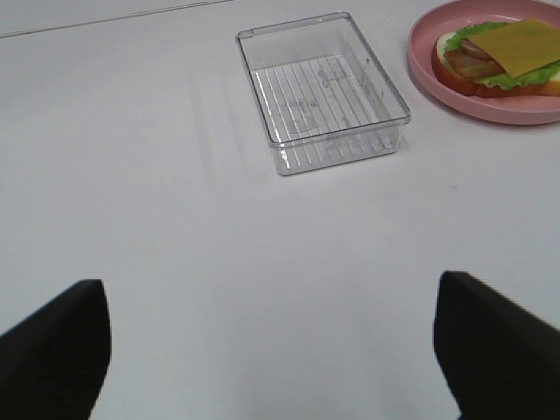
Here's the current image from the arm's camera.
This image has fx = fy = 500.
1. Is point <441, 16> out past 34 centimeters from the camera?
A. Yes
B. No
A
